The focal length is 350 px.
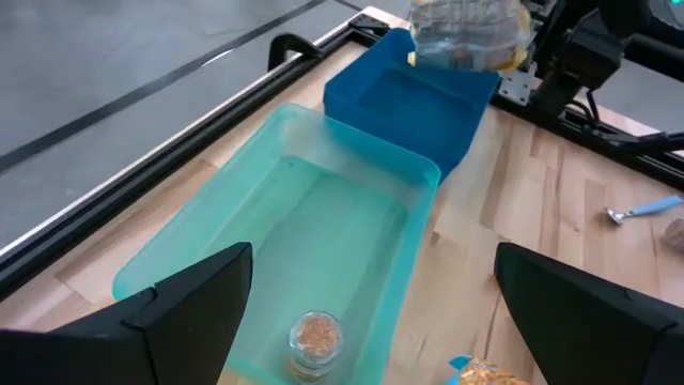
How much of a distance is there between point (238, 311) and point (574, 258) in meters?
0.439

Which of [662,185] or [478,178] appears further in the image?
[662,185]

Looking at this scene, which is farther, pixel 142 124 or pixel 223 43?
pixel 223 43

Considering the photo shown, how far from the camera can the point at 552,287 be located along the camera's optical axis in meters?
0.082

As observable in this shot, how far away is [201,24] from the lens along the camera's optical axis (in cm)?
224.7

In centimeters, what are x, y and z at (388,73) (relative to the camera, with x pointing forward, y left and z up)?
(59.4, -7.4, 21.0)

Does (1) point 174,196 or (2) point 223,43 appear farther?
(2) point 223,43

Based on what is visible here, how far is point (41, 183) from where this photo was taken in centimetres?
130.8

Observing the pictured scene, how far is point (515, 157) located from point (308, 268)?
1.200 feet

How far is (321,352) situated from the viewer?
0.752 feet

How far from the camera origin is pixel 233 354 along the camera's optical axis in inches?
10.62

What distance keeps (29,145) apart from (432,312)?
1.779m

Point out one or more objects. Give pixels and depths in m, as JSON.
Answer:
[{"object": "small jar", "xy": [313, 337], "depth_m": 0.233}]

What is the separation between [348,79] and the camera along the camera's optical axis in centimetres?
47.1

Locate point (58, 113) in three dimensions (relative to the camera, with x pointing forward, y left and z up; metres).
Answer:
(1.541, 1.292, 0.369)

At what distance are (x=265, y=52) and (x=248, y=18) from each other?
45.3 centimetres

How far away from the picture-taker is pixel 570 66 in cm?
50.9

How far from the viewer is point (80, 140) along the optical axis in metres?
1.467
